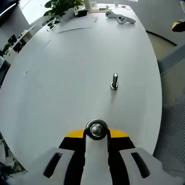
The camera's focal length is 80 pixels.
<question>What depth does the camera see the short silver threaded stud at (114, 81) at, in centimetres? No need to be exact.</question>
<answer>17 cm.</answer>
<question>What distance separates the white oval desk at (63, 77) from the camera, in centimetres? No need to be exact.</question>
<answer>25 cm.</answer>
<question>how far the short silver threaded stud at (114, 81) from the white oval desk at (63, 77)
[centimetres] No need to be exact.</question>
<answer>17 cm.</answer>
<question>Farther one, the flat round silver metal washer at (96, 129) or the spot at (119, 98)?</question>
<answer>The spot at (119, 98).</answer>
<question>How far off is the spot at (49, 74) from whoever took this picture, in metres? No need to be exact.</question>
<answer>0.28 m.</answer>
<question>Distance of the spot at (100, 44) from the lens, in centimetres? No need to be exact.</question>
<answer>28 cm.</answer>
